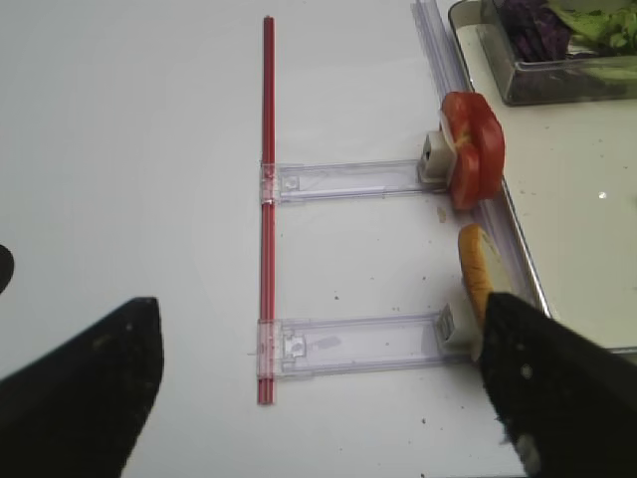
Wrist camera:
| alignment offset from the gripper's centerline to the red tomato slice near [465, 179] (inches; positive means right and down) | (4.1, 1.3) |
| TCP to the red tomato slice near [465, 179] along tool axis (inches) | 9.0 |
